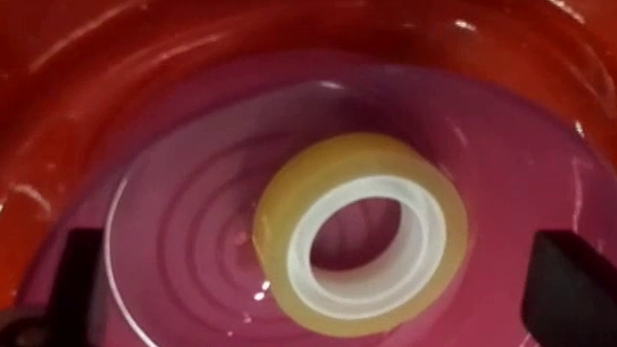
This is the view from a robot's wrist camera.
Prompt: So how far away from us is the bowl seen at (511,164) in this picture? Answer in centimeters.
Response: 18.9 centimeters, roughly.

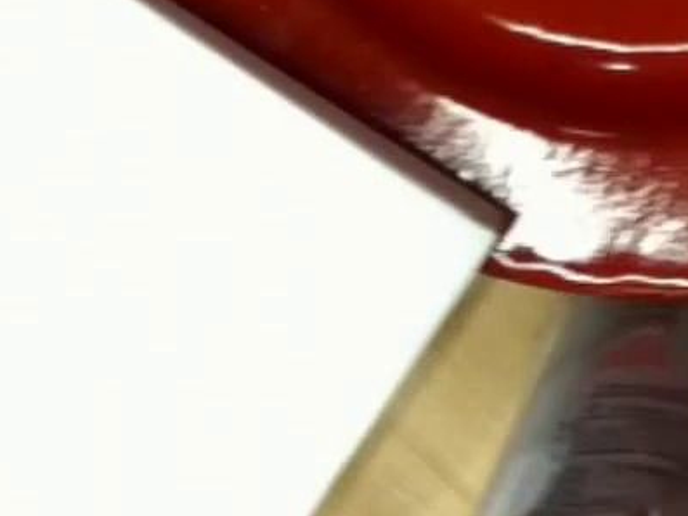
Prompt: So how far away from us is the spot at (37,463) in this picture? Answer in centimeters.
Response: 33.9 centimeters, roughly.

